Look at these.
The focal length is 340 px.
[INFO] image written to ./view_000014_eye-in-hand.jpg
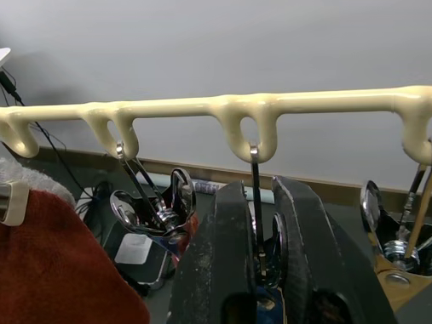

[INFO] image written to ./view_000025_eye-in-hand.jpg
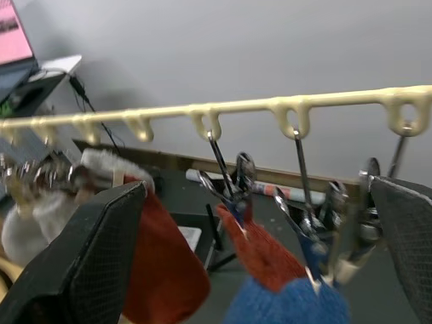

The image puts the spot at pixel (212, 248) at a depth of 39.4 inches.
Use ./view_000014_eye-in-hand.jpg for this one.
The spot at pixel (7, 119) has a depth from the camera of 6.8 inches.
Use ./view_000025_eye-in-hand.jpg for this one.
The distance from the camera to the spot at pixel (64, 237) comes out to 2.9 inches.
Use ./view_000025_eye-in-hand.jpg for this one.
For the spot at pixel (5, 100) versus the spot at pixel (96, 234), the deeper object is the spot at pixel (5, 100).
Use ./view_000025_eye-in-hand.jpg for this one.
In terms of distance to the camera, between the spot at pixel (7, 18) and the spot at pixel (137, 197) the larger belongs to the spot at pixel (7, 18).
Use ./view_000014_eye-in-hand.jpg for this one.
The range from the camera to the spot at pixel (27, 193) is 7.6 inches.
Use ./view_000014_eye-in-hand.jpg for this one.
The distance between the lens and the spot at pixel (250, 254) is 2.6 inches.
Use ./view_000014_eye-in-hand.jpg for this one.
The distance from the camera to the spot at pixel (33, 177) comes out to 8.1 inches.
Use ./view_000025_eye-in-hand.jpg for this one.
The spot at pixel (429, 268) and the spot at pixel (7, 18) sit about 51.5 inches from each other.
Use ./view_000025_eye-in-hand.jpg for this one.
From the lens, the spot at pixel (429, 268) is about 2.8 inches away.
